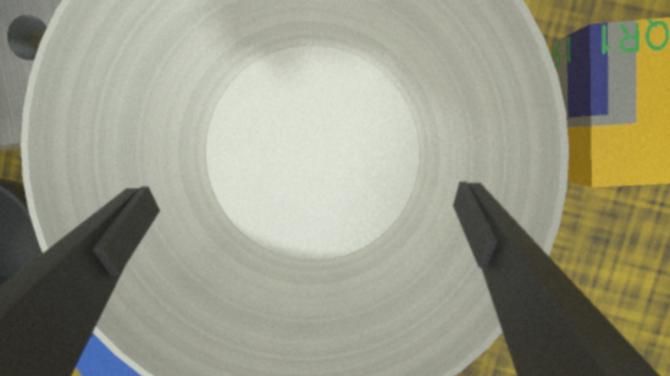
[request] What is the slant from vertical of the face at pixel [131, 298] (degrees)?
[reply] 30
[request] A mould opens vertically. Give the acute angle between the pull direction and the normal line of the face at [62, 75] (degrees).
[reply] 64
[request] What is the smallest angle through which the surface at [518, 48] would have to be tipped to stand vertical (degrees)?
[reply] 26
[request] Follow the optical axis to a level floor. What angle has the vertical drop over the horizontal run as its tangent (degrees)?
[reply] 79
